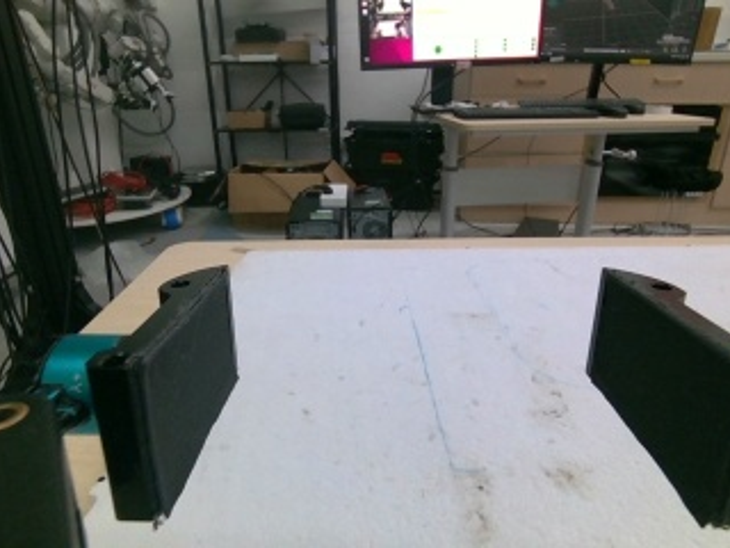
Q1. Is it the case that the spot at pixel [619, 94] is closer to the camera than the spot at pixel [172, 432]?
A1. no

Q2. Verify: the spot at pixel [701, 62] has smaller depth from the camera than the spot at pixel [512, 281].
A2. no

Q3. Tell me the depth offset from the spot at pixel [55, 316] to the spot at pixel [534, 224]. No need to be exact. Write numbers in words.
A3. one hundred forty-three centimetres

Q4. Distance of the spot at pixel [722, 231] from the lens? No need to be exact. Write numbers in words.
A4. two hundred fifty-eight centimetres

